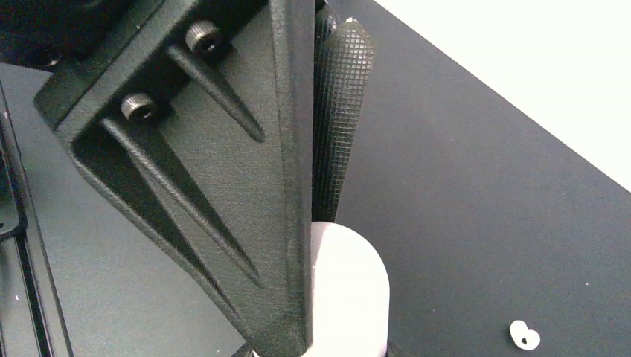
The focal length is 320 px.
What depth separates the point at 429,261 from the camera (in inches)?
14.40

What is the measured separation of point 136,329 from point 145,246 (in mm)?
79

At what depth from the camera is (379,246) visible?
367 mm

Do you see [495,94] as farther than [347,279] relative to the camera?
Yes

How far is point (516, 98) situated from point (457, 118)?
0.164m

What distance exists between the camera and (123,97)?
64 mm

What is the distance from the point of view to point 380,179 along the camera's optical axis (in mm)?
426

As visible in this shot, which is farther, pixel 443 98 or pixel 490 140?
pixel 443 98

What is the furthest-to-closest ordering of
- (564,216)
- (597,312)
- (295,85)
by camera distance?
1. (564,216)
2. (597,312)
3. (295,85)

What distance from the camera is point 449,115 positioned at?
53.0 cm

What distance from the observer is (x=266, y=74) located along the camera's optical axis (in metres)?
0.063

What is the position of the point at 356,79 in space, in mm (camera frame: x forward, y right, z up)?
(92, 13, 29)

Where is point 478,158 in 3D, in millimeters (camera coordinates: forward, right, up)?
(481, 250, 32)

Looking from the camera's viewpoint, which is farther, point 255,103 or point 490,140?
point 490,140

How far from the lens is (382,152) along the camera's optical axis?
0.456 m

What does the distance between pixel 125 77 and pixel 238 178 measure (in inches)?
1.14

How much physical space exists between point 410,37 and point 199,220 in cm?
71.2

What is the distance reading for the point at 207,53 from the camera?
0.064 metres

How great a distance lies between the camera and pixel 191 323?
0.951 ft

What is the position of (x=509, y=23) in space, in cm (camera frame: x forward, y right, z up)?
(55.9, 34.7, 27.4)

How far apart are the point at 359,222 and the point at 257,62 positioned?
0.335 m

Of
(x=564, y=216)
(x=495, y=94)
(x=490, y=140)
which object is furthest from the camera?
(x=495, y=94)
